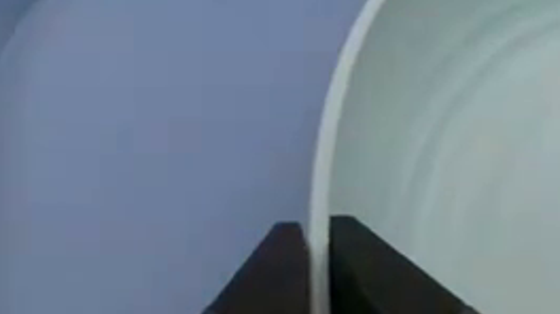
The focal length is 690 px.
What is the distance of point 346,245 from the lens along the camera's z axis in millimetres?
94

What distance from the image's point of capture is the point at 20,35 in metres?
0.215

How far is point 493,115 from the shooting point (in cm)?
16.2

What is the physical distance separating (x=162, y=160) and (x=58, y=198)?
0.032m

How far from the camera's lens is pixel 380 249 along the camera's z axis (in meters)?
0.093

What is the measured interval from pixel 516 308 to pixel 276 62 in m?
0.098

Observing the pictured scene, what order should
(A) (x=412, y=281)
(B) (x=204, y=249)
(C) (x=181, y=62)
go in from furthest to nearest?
(C) (x=181, y=62) > (B) (x=204, y=249) > (A) (x=412, y=281)

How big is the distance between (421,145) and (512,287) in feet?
0.120

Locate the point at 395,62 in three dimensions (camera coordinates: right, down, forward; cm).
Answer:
(2.4, -2.0, 14.4)

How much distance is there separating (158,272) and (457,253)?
78 millimetres

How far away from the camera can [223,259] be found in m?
0.183

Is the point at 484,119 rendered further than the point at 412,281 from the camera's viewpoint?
Yes

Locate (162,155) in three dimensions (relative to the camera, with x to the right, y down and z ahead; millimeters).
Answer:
(-34, 0, 197)

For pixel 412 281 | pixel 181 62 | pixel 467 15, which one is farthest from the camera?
pixel 181 62

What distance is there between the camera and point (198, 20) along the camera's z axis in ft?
0.712

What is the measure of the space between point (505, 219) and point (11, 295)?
12.8 cm

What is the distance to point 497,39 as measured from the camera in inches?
6.41

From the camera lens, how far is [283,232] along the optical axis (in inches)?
3.90

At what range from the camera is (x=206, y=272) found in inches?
7.16

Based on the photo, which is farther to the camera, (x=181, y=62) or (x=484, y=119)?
(x=181, y=62)

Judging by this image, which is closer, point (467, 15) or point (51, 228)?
point (467, 15)

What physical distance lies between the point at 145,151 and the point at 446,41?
0.301 ft

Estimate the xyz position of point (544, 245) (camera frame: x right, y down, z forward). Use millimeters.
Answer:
(59, 20, 158)
